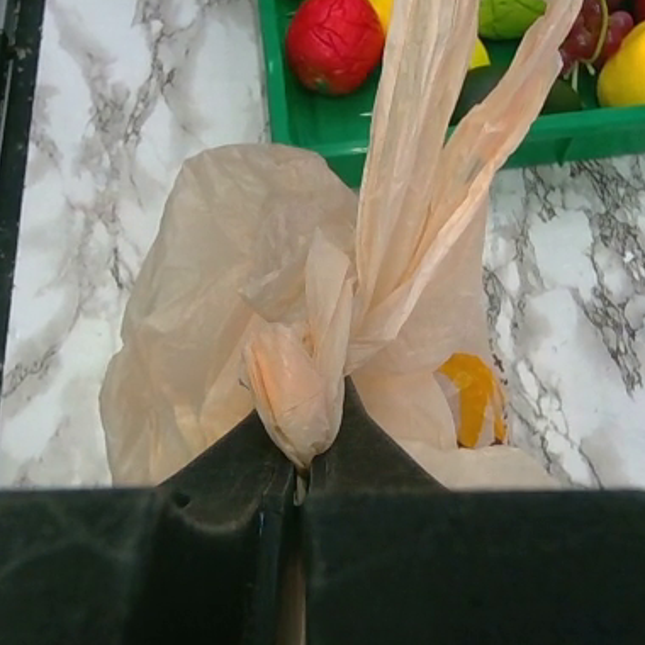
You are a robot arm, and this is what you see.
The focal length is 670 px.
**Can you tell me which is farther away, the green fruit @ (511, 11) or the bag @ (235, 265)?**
green fruit

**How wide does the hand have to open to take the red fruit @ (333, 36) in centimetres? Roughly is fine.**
7

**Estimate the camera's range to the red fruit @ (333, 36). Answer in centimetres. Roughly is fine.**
43

